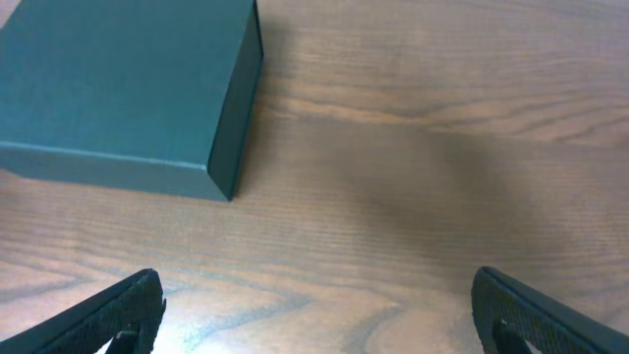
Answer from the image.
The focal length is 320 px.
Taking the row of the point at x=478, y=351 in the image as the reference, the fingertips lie above it.
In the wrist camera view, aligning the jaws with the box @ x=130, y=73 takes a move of 143 millimetres left and 41 millimetres up.
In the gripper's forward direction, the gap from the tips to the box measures 185 millimetres.
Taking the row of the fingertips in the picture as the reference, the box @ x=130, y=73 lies above it.
